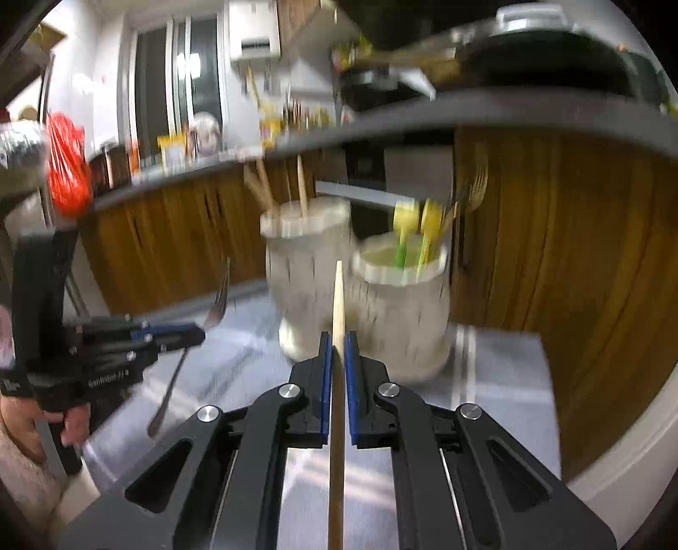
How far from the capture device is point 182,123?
1.410 m

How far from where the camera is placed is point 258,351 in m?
0.298

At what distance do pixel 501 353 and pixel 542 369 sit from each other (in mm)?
55

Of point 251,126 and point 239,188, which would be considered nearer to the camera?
point 239,188

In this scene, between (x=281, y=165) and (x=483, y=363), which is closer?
(x=483, y=363)

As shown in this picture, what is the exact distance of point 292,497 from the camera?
14.0cm

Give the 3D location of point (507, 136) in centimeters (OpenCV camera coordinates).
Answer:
(23.6, -19.4, 26.2)

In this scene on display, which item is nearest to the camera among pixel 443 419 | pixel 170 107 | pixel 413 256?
pixel 443 419

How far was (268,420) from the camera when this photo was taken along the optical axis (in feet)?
0.213

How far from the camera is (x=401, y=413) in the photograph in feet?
0.222

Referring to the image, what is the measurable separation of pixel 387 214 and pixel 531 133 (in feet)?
1.300

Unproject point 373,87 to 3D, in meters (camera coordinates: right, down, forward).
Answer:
(0.139, -0.689, 0.755)

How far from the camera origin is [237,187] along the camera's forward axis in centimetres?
118.7

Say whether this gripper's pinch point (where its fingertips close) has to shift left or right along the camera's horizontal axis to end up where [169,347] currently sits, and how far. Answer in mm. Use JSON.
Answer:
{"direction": "left", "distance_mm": 121}

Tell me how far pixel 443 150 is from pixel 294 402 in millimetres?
446

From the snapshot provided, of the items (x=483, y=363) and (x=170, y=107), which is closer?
(x=483, y=363)

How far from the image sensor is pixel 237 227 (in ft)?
4.133

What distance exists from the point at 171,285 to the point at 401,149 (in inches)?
50.53

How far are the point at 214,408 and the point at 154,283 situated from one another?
1431 millimetres

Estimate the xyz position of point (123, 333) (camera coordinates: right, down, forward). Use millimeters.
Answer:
(-173, 45, 157)

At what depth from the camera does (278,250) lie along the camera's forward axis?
0.222 meters

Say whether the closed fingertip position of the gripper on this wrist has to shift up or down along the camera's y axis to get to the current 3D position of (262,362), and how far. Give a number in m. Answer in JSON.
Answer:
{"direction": "down", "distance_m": 0.061}

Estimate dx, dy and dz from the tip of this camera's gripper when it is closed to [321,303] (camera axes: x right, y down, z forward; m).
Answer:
(-0.013, -0.014, 0.099)

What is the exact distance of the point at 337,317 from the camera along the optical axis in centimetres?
13.9

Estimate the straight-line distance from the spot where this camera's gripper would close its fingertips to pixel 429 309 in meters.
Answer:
0.103

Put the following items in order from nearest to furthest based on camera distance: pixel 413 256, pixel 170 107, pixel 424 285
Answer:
1. pixel 424 285
2. pixel 413 256
3. pixel 170 107

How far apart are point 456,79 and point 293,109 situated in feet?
4.257
